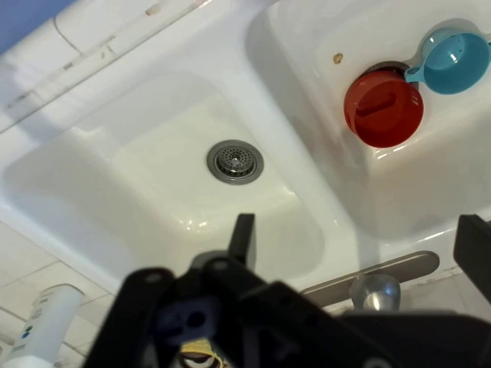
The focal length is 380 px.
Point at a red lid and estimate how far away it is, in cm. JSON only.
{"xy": [383, 110], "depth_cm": 66.4}
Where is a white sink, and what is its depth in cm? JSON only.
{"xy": [291, 132], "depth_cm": 51.0}
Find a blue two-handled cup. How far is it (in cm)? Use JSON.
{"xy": [458, 63], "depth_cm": 59.8}
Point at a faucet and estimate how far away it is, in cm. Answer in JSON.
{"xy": [376, 294], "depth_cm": 40.2}
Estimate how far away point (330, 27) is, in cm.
56.8
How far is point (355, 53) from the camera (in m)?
0.603
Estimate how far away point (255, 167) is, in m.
0.757
